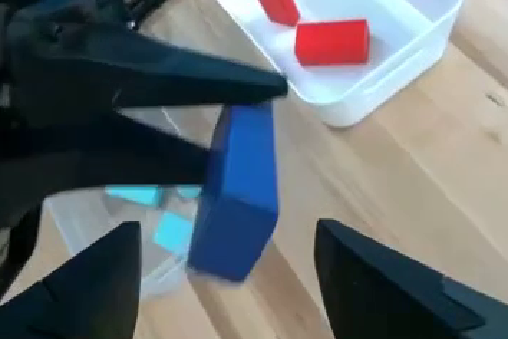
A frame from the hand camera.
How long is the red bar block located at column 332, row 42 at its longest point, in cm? 6.2
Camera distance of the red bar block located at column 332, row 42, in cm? 40.9
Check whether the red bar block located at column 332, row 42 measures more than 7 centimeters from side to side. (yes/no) no
